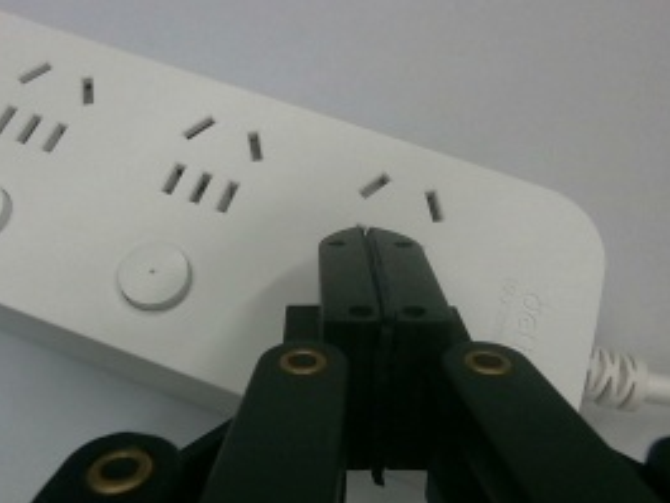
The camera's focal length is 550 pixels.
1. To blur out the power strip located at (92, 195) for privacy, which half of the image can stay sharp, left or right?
right
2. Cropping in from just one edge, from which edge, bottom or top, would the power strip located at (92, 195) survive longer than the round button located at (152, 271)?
bottom
